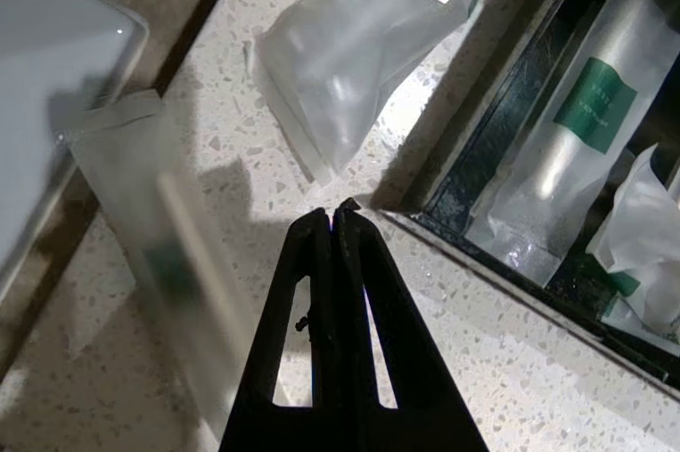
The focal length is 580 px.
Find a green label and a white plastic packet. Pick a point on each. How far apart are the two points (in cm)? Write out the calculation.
Green label: pixel (597, 104), depth: about 22.8 cm
White plastic packet: pixel (348, 42), depth: about 22.0 cm
Difference in the image plane: about 10.1 cm
Depth difference = 22.8 - 22.0 = 0.8 cm
Total distance = sqrt(difference in the image plane^2 + depth difference^2) = sqrt(10.1^2 + 0.8^2) = 10.1 cm
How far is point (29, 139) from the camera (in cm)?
45.0
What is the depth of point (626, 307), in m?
0.24
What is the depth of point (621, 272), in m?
0.24
